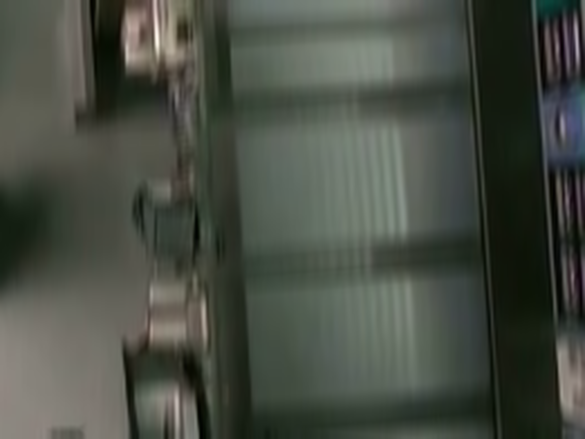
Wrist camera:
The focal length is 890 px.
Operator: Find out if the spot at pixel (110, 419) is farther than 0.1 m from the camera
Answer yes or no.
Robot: Yes
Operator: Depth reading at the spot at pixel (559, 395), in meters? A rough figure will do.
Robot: 0.23 m
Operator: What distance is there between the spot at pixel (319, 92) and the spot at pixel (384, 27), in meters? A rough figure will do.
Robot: 0.02 m
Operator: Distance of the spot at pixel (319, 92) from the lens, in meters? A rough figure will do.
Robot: 0.23 m
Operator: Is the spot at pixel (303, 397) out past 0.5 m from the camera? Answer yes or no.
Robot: No
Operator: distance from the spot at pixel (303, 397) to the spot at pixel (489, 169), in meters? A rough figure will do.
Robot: 0.07 m
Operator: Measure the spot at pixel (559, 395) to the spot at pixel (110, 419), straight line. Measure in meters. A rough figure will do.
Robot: 0.11 m
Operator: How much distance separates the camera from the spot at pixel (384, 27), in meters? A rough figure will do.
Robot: 0.23 m
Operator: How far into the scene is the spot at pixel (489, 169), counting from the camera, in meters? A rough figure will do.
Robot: 0.22 m
